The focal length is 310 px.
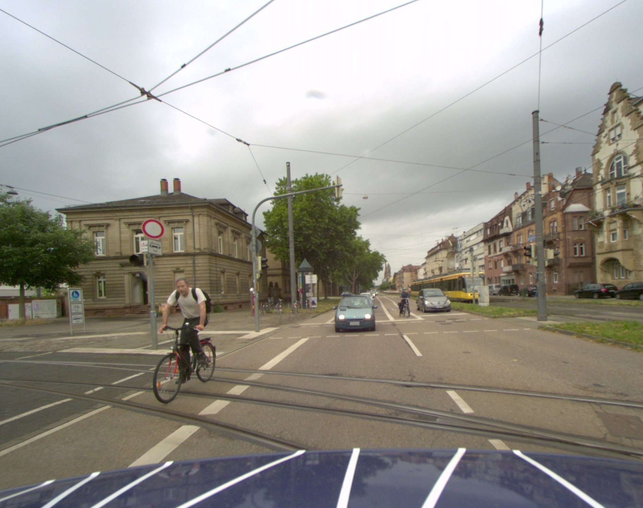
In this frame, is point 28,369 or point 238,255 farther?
point 238,255

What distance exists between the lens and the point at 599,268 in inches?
1252

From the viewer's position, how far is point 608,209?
1173 inches

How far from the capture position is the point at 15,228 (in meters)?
22.7

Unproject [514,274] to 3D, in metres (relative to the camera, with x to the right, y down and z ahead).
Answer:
(35.21, 3.57, 52.68)

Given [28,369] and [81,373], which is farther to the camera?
[28,369]

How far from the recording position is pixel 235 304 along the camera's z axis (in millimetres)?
33085

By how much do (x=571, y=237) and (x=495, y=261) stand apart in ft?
79.6

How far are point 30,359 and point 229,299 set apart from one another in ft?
71.4

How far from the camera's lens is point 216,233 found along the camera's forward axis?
3096 cm

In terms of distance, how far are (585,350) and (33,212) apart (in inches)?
1311

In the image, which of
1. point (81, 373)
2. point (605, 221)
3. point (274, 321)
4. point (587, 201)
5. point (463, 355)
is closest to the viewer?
point (463, 355)

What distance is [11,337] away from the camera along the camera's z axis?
18.1 metres

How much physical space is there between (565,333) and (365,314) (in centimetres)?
654

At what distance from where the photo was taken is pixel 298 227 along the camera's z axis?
3683cm

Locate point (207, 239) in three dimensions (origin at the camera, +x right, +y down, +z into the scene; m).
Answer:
(-9.78, -1.14, 29.25)

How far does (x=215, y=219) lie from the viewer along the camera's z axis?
3106 centimetres

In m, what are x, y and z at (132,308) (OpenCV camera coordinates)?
(-16.54, 5.04, 29.68)

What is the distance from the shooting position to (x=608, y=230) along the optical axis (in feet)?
97.0

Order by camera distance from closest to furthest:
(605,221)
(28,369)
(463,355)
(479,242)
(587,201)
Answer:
(463,355)
(28,369)
(605,221)
(587,201)
(479,242)

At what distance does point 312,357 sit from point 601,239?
39597 millimetres

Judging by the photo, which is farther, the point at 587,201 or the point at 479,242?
the point at 479,242

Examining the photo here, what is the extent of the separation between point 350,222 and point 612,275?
29.6m
